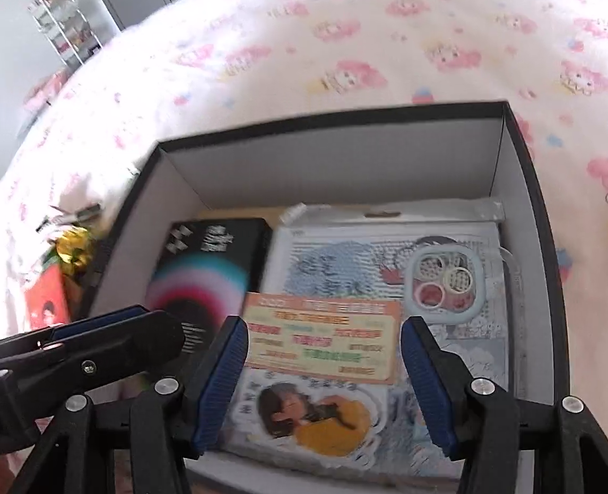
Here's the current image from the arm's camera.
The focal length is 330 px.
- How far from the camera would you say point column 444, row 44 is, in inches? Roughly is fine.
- 15 in.
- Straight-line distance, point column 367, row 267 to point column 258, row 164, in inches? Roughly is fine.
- 5 in.
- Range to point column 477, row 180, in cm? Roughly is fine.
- 23 cm.
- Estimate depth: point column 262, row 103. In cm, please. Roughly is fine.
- 40 cm.
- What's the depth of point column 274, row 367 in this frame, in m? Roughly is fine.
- 0.20 m.
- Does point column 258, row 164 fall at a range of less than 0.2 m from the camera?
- No.
